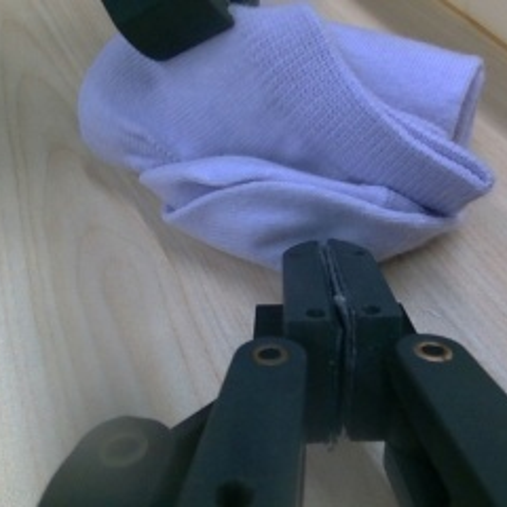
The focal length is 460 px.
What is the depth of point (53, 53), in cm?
17.4
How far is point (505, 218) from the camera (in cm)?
12.3
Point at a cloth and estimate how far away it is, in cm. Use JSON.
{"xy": [290, 132], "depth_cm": 10.3}
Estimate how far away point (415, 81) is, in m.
0.106
